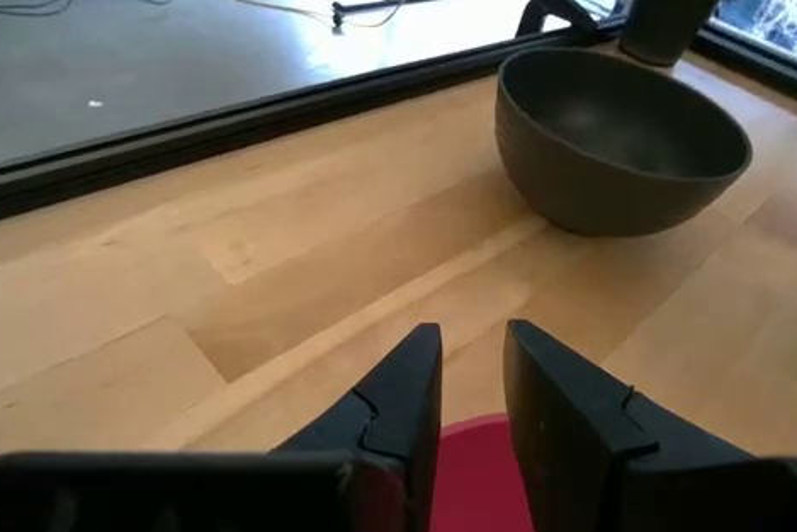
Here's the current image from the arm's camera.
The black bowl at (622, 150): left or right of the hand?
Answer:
Right, I think.
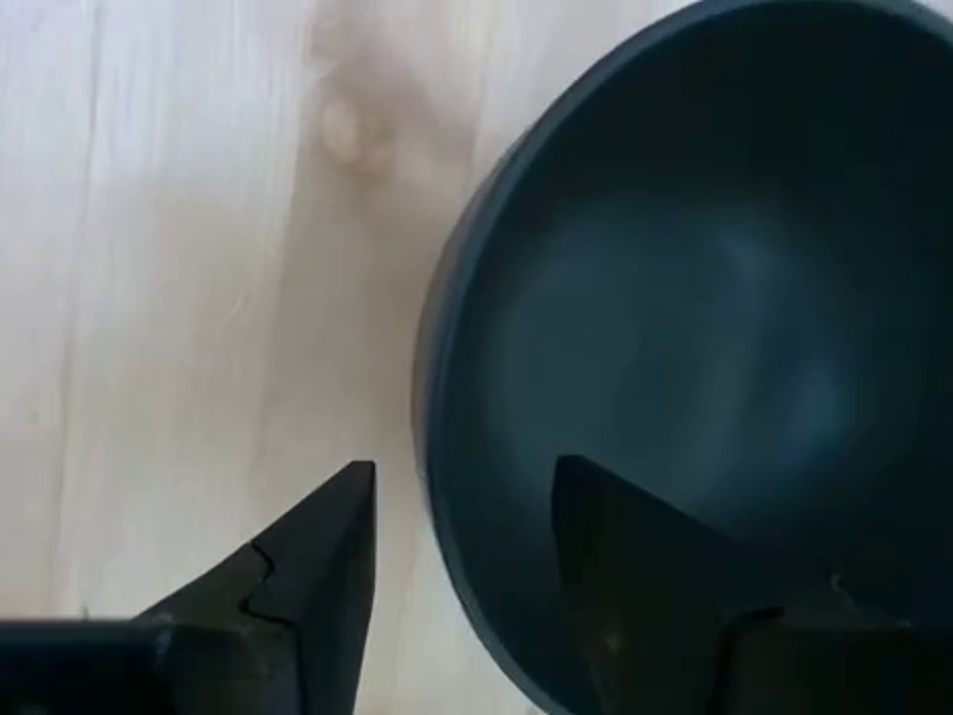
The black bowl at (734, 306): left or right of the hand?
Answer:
Right, I think.
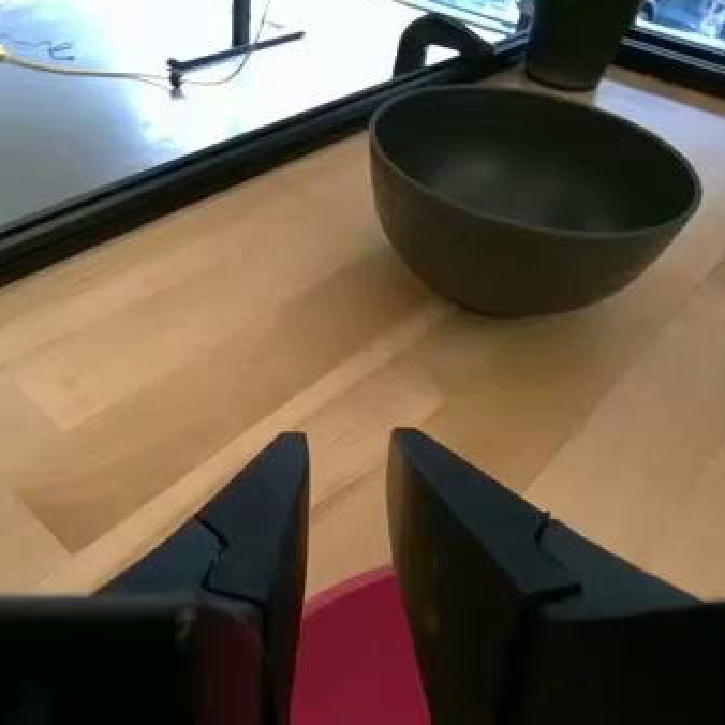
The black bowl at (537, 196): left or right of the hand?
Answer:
Right, I think.
